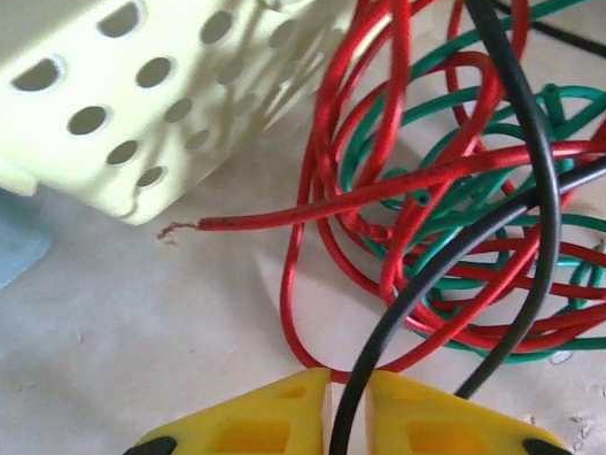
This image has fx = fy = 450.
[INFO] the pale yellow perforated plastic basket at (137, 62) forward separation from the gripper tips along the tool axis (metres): 0.012
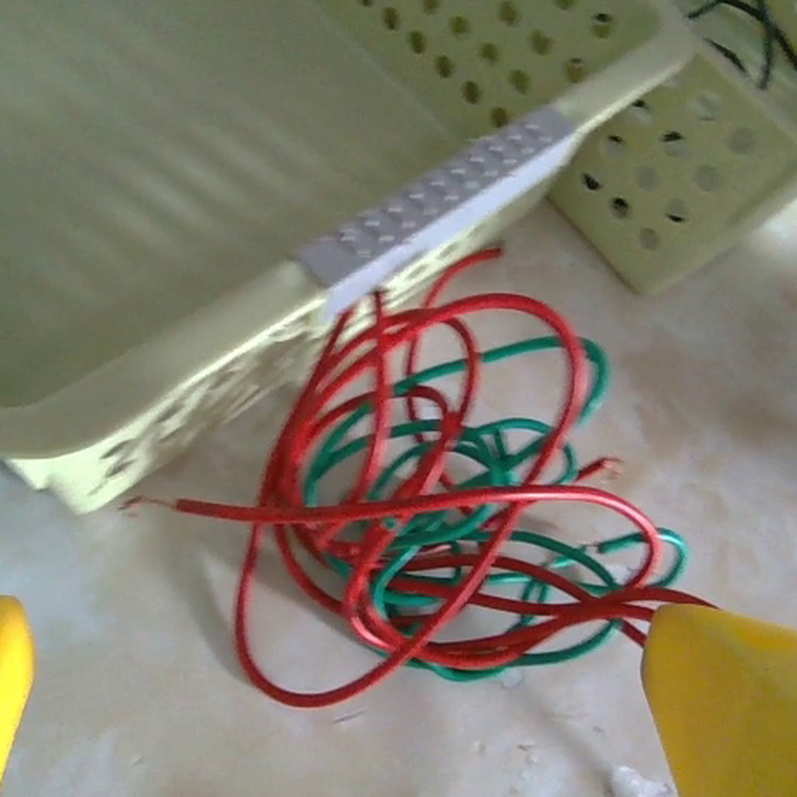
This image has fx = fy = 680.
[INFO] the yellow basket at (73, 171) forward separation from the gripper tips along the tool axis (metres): 0.162
